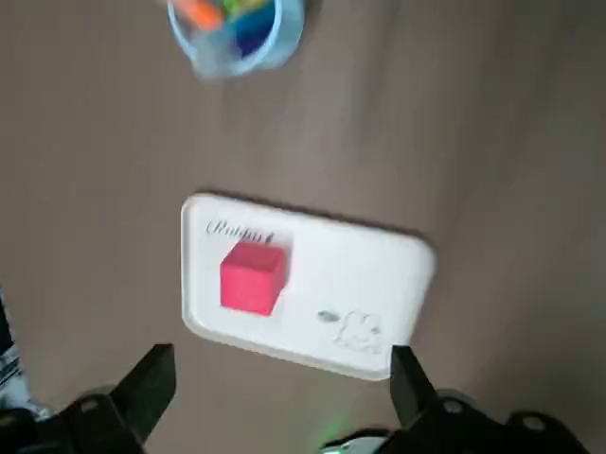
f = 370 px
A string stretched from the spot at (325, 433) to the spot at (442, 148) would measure 460 mm.
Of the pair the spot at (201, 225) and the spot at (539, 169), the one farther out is the spot at (201, 225).
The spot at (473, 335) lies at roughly 454 mm from the camera.
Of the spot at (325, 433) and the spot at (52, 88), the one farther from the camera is the spot at (325, 433).
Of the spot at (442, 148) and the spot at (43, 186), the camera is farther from the spot at (43, 186).
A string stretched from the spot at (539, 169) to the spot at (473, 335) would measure 212 mm.
